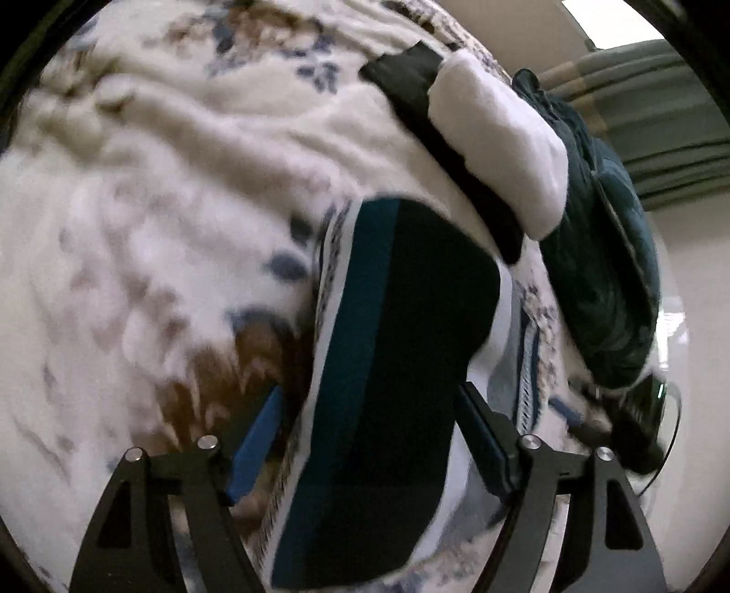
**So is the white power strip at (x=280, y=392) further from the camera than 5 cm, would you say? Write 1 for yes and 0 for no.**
The camera can't see the white power strip from here.

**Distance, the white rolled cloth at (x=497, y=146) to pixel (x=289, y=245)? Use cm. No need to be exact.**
24 cm

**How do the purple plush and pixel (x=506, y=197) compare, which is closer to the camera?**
I don't see any purple plush in this image.

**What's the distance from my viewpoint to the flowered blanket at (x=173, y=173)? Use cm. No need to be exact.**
10 cm

